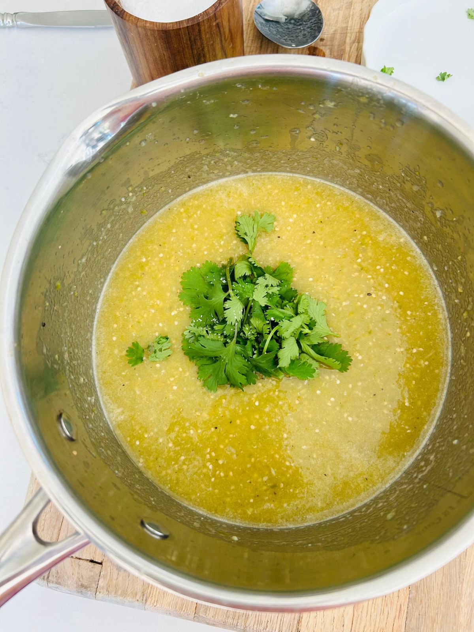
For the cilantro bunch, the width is 0.083 metres.
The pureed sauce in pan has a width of 0.185 metres.
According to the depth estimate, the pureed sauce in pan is 0.366 metres from the camera.
